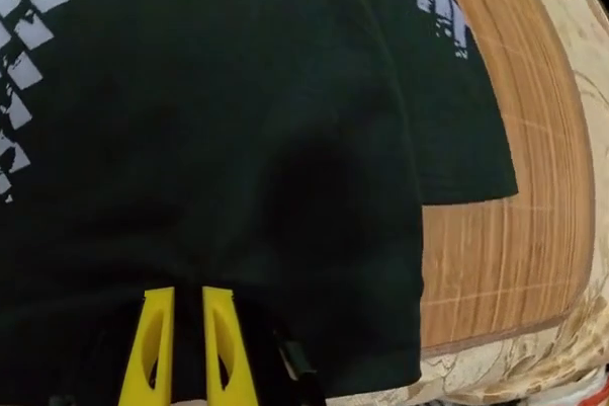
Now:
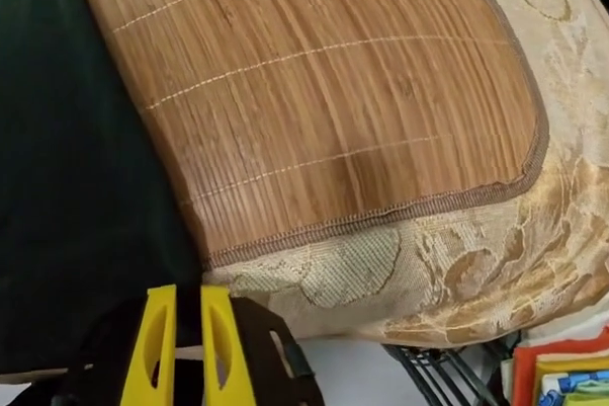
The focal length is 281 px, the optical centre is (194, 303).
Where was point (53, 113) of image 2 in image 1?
[301, 160]
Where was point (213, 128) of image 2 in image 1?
[442, 249]
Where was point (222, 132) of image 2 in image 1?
[445, 255]
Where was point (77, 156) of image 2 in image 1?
[323, 230]
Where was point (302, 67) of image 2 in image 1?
[500, 217]
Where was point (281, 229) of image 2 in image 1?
[451, 338]
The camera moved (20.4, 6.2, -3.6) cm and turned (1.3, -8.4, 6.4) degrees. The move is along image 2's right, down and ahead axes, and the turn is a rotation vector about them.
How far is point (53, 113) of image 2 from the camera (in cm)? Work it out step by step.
In image 1: (301, 160)
Lens distortion: too large to triangulate
Estimated depth: about 19.1 cm
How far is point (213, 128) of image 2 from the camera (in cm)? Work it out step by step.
In image 1: (442, 249)
Lens distortion: too large to triangulate
Estimated depth: about 18.0 cm
